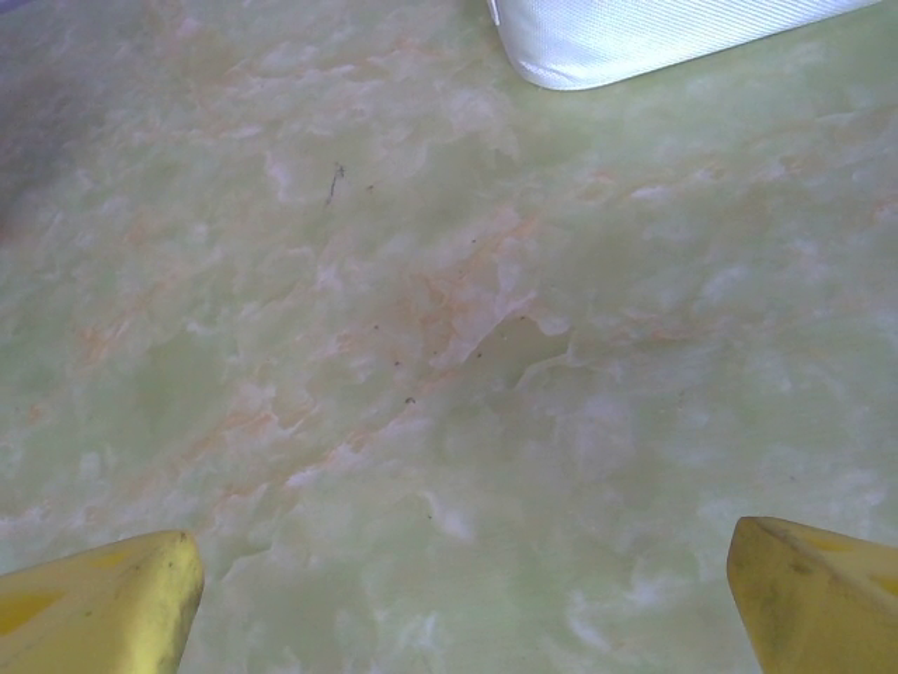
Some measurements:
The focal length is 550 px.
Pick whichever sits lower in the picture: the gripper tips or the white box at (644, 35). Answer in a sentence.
In the picture, the gripper tips appear lower than the white box at (644, 35).
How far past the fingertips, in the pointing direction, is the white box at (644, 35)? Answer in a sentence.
The white box at (644, 35) lies ahead of the gripper tips, along the gripper axis, by 0.214 meters.
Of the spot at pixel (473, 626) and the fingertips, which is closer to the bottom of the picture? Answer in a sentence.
The spot at pixel (473, 626) is nearer the bottom of the picture than the fingertips.
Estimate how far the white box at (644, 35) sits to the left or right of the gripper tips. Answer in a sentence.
The horizontal offset in the image from the tool tip to the white box at (644, 35) is 0.086 meters right.
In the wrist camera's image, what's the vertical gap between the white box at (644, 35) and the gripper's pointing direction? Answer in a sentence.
To bring the jaws onto the white box at (644, 35) vertically in the wrist view, the gripper should travel 0.094 meters up.
